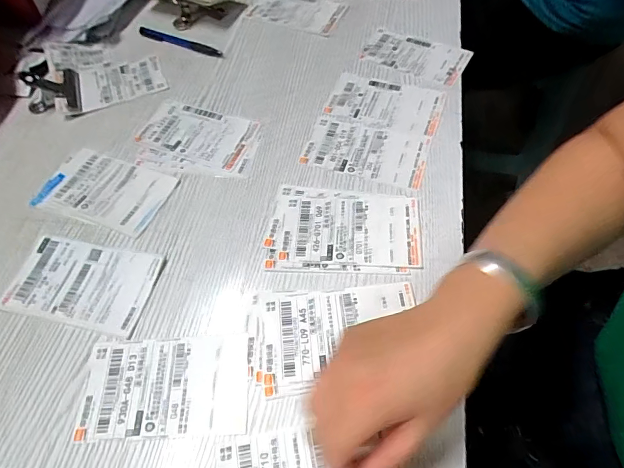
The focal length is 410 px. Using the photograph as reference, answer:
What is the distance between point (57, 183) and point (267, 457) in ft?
1.139

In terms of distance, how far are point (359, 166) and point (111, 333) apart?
0.919 ft

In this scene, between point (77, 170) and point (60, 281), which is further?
point (77, 170)

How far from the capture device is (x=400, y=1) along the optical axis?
1.926 ft

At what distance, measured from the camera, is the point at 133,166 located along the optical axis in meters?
0.438

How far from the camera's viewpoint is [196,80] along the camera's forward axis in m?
0.513

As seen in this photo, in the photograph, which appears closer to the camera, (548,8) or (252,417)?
(252,417)

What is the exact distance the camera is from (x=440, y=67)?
50.2 cm

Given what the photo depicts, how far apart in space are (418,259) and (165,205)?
0.252 meters

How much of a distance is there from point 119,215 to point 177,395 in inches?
7.46

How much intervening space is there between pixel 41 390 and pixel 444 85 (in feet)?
1.657

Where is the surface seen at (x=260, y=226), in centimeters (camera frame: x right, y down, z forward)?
(-4.9, -0.8, 39.4)

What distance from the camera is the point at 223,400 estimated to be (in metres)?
0.311

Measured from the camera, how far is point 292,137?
451mm

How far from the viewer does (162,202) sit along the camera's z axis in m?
0.412

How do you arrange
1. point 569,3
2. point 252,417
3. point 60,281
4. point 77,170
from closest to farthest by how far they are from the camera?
1. point 252,417
2. point 60,281
3. point 77,170
4. point 569,3

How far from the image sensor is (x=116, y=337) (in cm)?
34.2

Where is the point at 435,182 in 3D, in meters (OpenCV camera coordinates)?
(0.125, -0.052, 0.411)

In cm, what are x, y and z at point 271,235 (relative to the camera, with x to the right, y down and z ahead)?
(-3.8, 0.1, 38.6)

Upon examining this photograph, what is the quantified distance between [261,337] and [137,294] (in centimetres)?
11.9

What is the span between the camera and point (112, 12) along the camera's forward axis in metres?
0.567

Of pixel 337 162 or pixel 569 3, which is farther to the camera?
pixel 569 3

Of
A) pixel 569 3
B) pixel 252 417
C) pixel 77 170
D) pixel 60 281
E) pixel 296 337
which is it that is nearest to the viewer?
pixel 252 417
